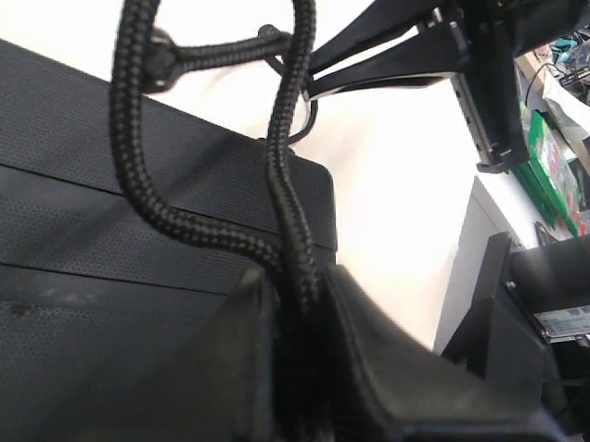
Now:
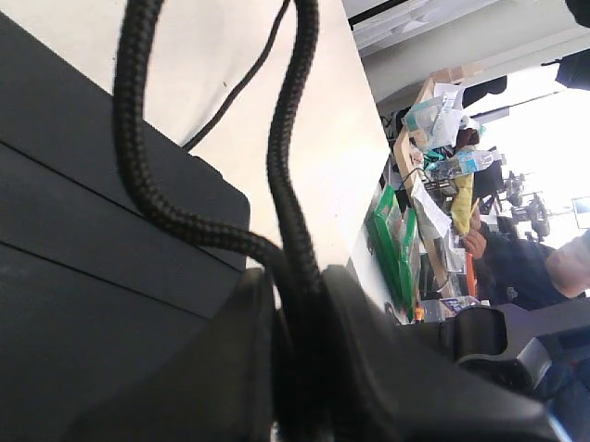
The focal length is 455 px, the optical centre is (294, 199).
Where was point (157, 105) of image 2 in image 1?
[218, 77]
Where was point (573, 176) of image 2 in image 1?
out of view
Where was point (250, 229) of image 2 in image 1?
[345, 177]
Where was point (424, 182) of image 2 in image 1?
[558, 77]
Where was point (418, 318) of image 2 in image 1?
[580, 232]
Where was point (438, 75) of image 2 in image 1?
out of view
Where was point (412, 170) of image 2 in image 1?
[539, 68]
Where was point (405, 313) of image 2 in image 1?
[564, 228]
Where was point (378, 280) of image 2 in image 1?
[521, 200]
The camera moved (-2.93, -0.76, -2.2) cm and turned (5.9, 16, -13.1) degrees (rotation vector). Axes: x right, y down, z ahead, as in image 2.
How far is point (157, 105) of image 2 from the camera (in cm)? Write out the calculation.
Match in image 1: (218, 77)
Lens distortion: small
With the camera's turn undone = (218, 77) rotated by (-5.9, -16, 13.1) degrees = (109, 88)
Disparity in x = 109 − 157 = -48 px
Pixels from centre = 109 − 294 = -185 px
Depth = (focal length × move right − pixels from centre × move ahead) ÷ disparity = (455 × (-2.93) − (-185) × (-2.2)) ÷ (-48) = (-1333.15 − 407) ÷ (-48) = -1740.15 ÷ (-48) = 36.3 cm
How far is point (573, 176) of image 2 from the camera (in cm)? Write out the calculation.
Match in image 1: out of view, so can't triangulate
Estimated depth ≈ 351.8 cm
